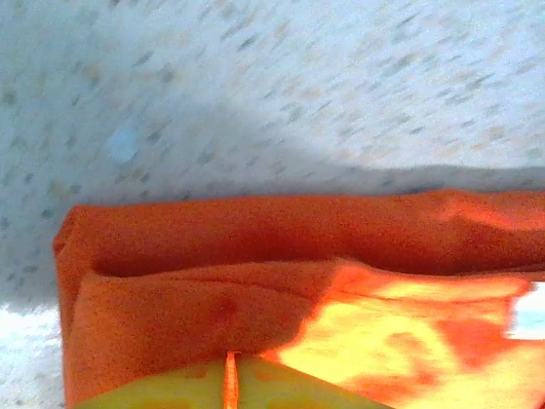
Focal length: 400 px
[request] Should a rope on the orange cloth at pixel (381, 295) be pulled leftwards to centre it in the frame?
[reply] yes
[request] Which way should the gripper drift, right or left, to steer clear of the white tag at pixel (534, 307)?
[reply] left
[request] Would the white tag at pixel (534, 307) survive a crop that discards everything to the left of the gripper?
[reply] yes
